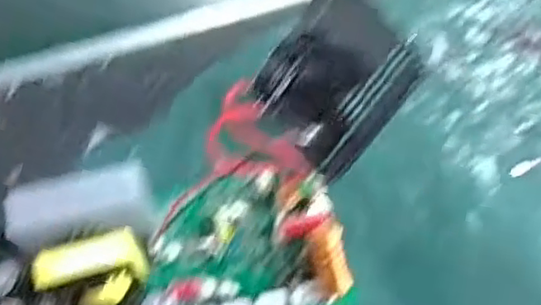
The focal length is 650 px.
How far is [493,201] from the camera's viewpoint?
1.303 feet

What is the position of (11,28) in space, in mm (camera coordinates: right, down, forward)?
(-491, -235, 1263)

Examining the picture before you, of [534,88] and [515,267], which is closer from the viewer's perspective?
[515,267]

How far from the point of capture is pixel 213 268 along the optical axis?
37.6 centimetres

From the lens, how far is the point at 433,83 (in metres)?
0.435

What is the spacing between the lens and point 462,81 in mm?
438

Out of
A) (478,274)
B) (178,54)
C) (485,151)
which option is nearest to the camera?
(478,274)

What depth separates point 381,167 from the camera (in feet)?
1.350

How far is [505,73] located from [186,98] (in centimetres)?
21.8

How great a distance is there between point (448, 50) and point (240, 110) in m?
0.162

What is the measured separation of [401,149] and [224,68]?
0.137 m

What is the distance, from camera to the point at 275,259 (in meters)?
0.376

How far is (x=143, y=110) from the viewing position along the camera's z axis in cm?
44.5

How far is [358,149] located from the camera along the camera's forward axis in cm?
38.1

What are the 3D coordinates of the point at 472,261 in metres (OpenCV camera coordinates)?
(0.118, 0.064, 0.380)

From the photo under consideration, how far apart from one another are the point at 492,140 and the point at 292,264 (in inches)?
6.14

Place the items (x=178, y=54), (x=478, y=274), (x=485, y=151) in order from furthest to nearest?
1. (x=178, y=54)
2. (x=485, y=151)
3. (x=478, y=274)

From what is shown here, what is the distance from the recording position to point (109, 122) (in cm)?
43.8

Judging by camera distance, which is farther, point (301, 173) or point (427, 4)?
point (427, 4)

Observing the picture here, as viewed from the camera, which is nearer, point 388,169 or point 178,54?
point 388,169

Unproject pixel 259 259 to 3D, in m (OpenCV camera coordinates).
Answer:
(-0.006, 0.063, 0.381)

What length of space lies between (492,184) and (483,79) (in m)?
0.079

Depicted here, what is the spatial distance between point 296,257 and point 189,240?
63 mm
